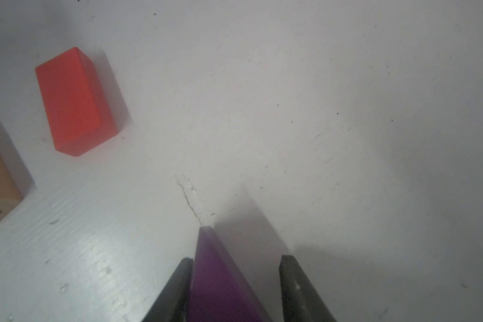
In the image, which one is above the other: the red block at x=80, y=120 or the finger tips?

The red block at x=80, y=120.

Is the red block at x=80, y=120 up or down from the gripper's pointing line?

Up.

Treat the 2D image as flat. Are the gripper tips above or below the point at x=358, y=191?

Below.

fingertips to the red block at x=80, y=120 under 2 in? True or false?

False

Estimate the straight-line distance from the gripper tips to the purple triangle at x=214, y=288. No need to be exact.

Approximately 0.02 m.

